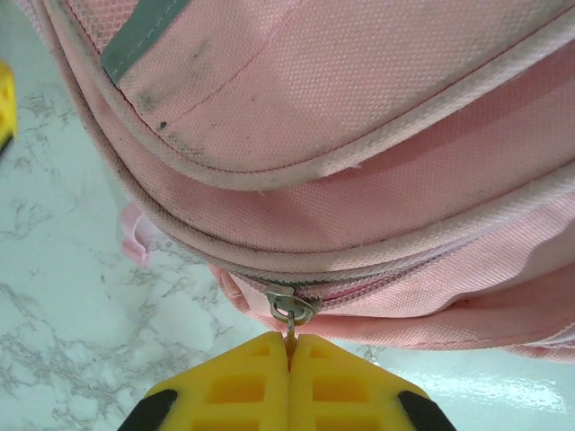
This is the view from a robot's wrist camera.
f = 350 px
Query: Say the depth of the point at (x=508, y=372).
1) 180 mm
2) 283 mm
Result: 1
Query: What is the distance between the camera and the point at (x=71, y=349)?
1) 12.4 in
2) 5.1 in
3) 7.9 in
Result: 1
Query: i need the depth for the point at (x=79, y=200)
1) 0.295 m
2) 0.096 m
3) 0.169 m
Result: 1
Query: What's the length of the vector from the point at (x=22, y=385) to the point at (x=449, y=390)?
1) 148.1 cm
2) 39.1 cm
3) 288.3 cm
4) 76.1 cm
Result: 2
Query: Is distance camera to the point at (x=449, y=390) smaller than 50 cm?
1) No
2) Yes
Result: 2
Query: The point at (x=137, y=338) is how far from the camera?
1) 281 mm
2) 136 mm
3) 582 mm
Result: 1
